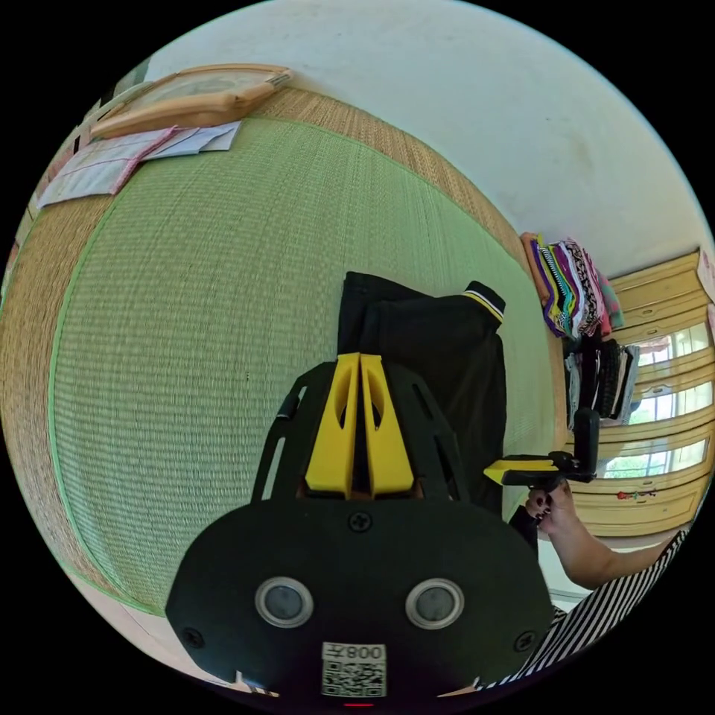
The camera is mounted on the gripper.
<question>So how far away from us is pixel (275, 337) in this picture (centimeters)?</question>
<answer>That's 17.1 cm.</answer>
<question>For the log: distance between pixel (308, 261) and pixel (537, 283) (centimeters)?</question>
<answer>The distance is about 94.8 cm.</answer>
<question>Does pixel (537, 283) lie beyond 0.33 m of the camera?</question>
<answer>Yep</answer>
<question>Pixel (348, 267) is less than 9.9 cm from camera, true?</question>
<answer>Nope</answer>
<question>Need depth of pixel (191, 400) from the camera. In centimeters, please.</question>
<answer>Pixel (191, 400) sits about 13.1 cm away.</answer>
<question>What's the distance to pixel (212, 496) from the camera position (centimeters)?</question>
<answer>12.9 cm or so.</answer>
